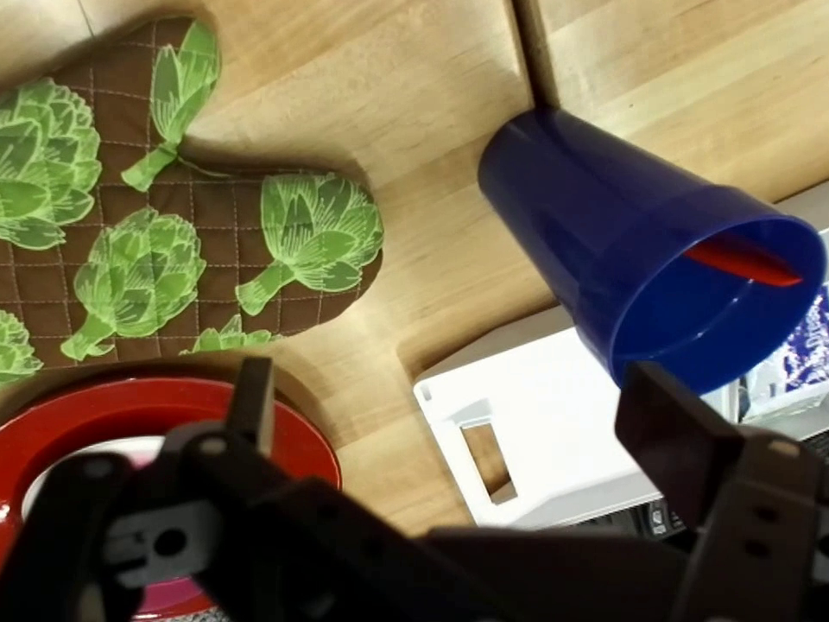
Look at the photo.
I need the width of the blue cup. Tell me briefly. 8.4 cm or so.
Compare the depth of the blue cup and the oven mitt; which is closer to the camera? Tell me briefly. The blue cup, I think.
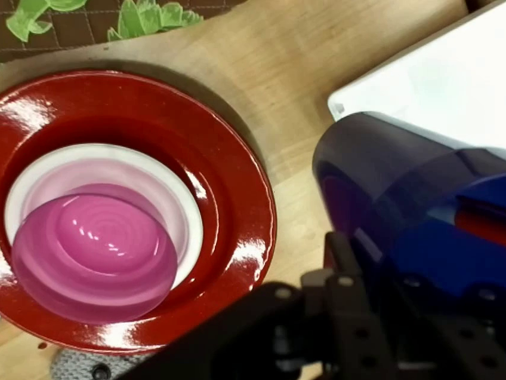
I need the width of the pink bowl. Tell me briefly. 11.8 cm or so.
